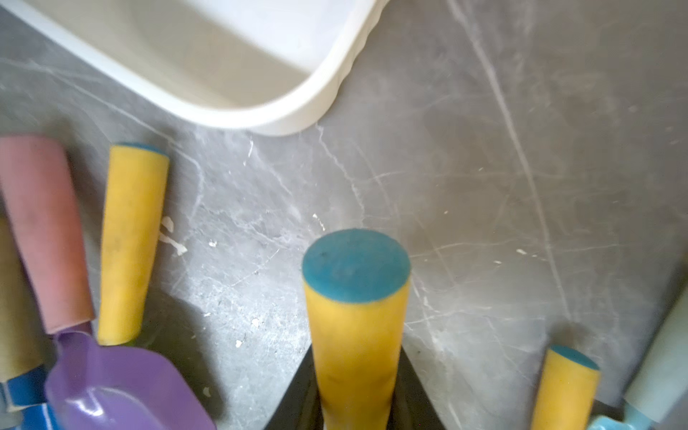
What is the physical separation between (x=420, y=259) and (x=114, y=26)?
22.9cm

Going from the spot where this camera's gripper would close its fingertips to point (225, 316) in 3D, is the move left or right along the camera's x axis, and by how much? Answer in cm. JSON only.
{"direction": "left", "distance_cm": 8.3}

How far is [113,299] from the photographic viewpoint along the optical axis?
0.417ft

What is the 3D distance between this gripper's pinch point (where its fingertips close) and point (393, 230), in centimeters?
8.1

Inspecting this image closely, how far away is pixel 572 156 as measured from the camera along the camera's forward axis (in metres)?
0.16

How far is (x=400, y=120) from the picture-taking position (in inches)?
6.03

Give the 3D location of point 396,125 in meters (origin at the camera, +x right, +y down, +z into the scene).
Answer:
(0.029, -0.054, 0.153)

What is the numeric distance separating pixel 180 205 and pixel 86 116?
0.07 metres

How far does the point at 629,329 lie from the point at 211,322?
0.29m

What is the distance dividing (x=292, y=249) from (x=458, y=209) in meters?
0.11

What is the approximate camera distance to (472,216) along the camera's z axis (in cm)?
15.9

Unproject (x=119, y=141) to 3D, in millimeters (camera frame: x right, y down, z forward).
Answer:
(-142, -43, 148)

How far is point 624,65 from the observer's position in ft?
0.51

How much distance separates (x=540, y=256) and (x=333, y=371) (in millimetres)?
167

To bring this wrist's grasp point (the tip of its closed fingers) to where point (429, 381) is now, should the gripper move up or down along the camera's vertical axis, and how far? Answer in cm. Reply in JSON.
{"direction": "down", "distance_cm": 5.5}

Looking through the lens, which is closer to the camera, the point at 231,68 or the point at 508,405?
the point at 231,68

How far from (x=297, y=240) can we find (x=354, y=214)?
0.04 meters

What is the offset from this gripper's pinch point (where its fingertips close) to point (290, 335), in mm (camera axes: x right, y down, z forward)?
(-41, 23, 66)

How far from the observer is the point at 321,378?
0.07 metres

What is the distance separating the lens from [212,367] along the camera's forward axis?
16.1 cm

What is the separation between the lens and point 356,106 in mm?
152

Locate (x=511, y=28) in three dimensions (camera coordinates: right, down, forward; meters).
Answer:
(0.101, -0.110, 0.152)

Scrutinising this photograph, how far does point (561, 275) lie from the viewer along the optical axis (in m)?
0.16
